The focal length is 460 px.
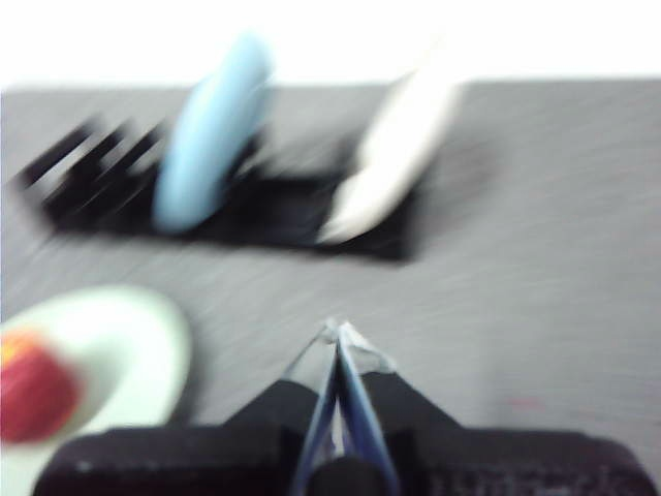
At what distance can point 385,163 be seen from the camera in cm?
32.4

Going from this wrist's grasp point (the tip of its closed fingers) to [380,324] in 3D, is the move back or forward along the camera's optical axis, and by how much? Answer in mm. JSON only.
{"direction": "forward", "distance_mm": 243}

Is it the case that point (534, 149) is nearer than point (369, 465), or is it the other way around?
point (369, 465)

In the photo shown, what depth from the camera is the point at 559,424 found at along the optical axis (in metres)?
0.30

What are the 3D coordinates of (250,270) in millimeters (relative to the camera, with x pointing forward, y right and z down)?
(443, -84, 22)

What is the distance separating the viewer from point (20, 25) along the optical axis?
0.84m

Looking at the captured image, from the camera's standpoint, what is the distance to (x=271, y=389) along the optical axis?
0.302 feet

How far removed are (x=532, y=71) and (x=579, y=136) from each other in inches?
6.90

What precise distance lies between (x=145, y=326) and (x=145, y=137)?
22.8cm

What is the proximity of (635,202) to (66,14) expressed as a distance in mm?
907

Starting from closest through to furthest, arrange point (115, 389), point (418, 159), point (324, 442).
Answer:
point (324, 442), point (418, 159), point (115, 389)

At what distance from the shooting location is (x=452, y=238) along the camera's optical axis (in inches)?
17.53

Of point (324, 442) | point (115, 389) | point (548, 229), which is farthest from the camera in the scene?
point (548, 229)

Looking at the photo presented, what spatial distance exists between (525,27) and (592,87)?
0.12 m

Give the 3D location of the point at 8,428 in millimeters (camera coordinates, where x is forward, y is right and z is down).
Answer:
(290, -206, 114)

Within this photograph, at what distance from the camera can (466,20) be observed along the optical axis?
65.2 cm

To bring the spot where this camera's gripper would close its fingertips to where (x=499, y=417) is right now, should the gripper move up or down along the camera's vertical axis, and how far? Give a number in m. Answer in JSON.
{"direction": "down", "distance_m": 0.087}

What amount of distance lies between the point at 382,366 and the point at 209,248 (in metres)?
0.40

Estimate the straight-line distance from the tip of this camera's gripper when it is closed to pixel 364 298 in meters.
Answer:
0.27

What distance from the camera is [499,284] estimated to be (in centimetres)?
39.4

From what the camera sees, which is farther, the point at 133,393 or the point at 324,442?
the point at 133,393

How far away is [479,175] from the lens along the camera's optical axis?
518 millimetres

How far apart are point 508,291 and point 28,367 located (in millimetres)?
352

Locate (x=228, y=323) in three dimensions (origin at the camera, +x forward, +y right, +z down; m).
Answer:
(0.397, -0.094, 0.066)

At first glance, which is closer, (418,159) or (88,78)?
(418,159)

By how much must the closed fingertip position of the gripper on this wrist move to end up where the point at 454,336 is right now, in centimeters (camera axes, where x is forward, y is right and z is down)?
(22.7, 9.0, 4.4)

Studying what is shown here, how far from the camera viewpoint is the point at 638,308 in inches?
14.16
